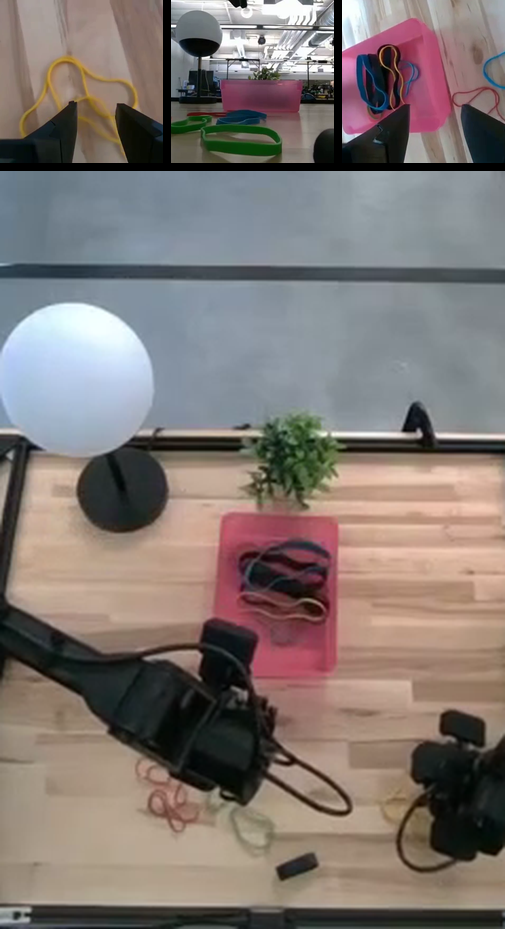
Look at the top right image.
Give me the range from the camera to the spot at (358, 53). Use millimeters. Digits only.
380
The spot at (481, 53) — depth, in millimeters? Digits only.
275
Looking at this photo, would you say the spot at (369, 16) is nearer to the camera than the spot at (479, 8)?
no
Depth of the spot at (357, 90) from the viewer, in millimeters? Digits only.
423
If you measured straight from the spot at (358, 53) to the spot at (479, 8) with a ruler, what would you get, in millimeters? Digits only.
274
distance from camera to the spot at (377, 94), in millimeters? Digits only.
364
